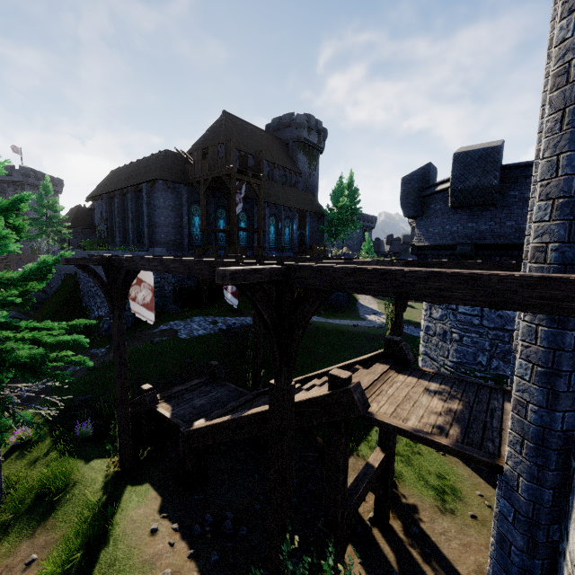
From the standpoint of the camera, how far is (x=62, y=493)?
793 cm

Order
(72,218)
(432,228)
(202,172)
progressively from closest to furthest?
(432,228), (202,172), (72,218)

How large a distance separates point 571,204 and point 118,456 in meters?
11.8

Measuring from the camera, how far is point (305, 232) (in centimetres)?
4156

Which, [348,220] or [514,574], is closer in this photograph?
[514,574]

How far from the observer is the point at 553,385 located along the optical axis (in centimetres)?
337

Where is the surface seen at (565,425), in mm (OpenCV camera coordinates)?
(3277, 1626, 3389)

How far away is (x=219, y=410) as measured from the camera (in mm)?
9891

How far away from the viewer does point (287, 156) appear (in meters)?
43.2

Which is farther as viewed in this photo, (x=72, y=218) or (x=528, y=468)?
(x=72, y=218)

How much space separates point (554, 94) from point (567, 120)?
0.39m

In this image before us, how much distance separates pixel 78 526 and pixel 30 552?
0.97 m

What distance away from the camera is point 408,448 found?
12.0 meters

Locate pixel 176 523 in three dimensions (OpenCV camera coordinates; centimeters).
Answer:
(-277, 589, 718)

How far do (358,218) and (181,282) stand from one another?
173ft

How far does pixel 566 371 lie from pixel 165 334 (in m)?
18.4

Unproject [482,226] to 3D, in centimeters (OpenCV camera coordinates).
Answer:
(679, -211, 999)

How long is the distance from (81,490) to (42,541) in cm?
125

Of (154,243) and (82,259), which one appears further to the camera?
(154,243)

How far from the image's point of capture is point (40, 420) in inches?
449

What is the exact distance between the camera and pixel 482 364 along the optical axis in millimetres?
10766

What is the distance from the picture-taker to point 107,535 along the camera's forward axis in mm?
6688

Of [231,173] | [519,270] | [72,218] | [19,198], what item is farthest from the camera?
[72,218]
